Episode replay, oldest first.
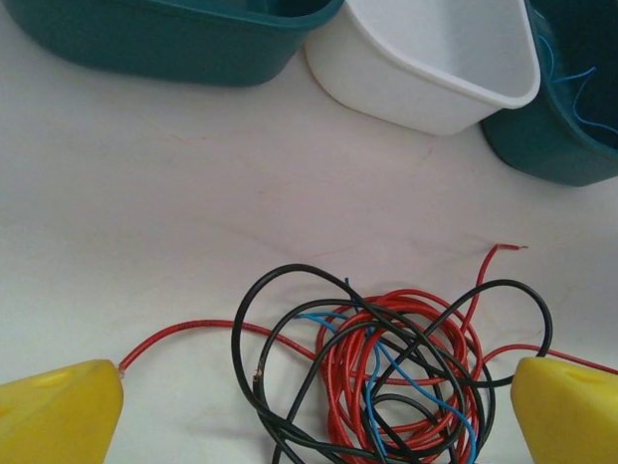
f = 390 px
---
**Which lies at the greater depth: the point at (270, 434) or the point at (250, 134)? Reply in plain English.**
The point at (250, 134) is the more distant one.

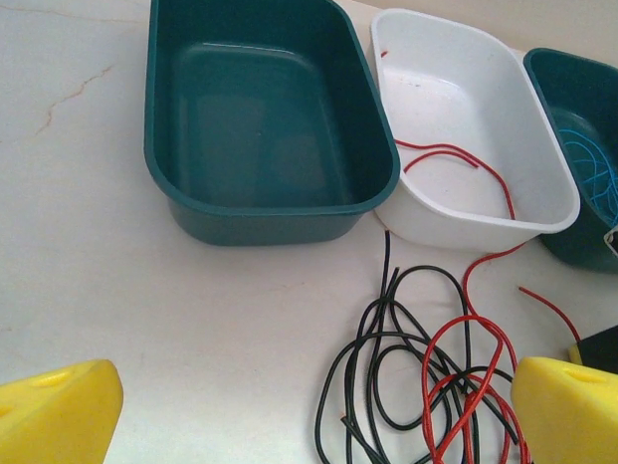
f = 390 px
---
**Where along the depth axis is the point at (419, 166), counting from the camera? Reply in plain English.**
About 0.367 metres from the camera.

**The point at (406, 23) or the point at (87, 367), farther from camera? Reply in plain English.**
The point at (406, 23) is farther.

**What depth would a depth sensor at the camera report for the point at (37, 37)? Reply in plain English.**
Looks like 0.331 metres.

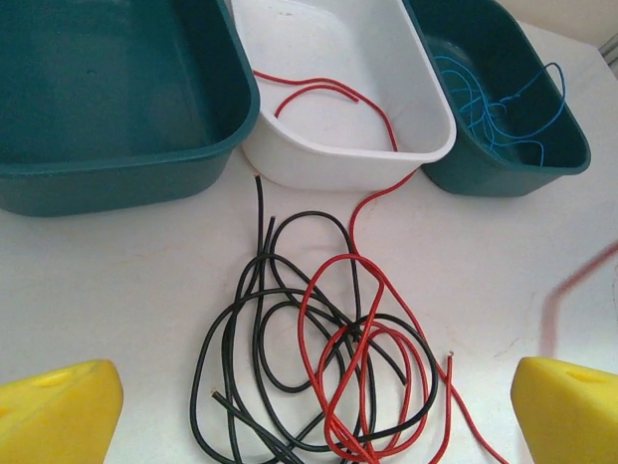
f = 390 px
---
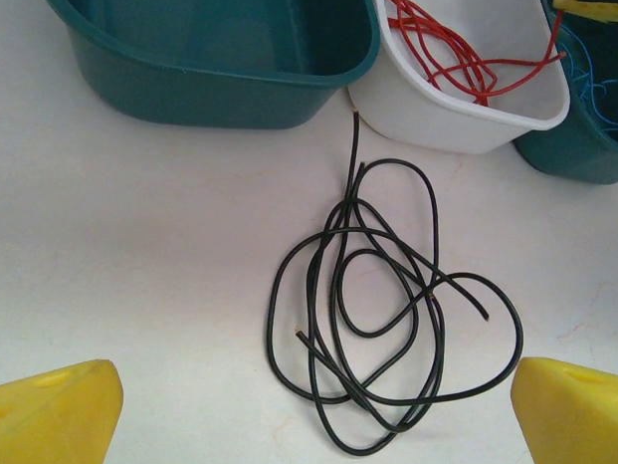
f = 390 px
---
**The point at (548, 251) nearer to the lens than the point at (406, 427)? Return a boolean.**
false

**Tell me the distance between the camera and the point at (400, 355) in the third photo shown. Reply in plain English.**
Around 0.264 metres.

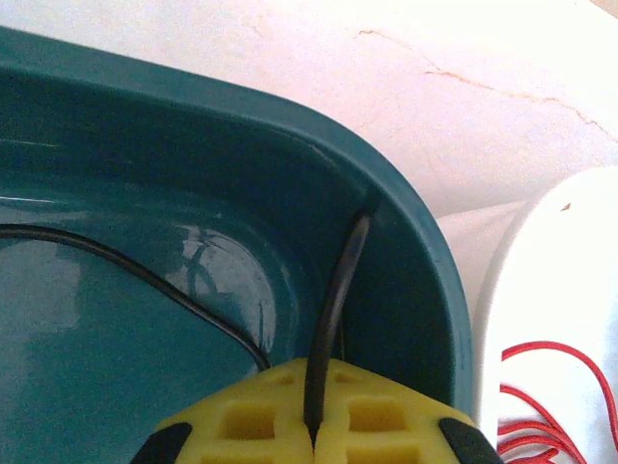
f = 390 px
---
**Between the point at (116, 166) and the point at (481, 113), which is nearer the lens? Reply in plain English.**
Pretty sure it's the point at (116, 166).

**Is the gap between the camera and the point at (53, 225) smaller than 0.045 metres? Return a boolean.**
false

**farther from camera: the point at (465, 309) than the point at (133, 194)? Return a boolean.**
false

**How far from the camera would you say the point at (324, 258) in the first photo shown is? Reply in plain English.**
Close to 0.222 metres.

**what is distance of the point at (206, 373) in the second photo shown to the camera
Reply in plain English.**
0.233 metres from the camera.

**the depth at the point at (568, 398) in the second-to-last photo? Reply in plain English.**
About 0.074 metres from the camera.

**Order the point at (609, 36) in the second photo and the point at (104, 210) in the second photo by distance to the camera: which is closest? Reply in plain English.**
I'd say the point at (104, 210) in the second photo.

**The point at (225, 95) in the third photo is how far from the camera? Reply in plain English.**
Estimated at 0.257 metres.

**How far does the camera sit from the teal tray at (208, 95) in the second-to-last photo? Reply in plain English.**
Somewhere near 0.187 metres.

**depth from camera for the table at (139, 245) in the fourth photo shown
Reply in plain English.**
That's 0.193 metres.

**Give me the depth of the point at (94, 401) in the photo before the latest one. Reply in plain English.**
It's about 0.084 metres away.

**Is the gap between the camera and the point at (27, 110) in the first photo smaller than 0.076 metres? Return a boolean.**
false

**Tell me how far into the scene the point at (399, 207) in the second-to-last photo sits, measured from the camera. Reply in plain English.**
Its depth is about 0.267 metres.

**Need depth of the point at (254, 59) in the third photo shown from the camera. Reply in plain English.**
The point at (254, 59) in the third photo shown sits about 0.338 metres away.

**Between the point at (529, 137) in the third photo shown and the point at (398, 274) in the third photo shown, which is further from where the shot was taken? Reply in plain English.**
I think the point at (529, 137) in the third photo shown.

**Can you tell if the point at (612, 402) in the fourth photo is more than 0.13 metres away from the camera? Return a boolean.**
false

